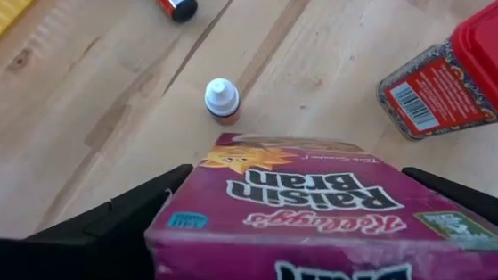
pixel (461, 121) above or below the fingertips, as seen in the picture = Above.
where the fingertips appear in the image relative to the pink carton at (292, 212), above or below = Above.
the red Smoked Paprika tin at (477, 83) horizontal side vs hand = Right.
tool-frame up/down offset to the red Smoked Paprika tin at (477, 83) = Up: 3 cm.
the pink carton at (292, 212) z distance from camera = 7 cm.
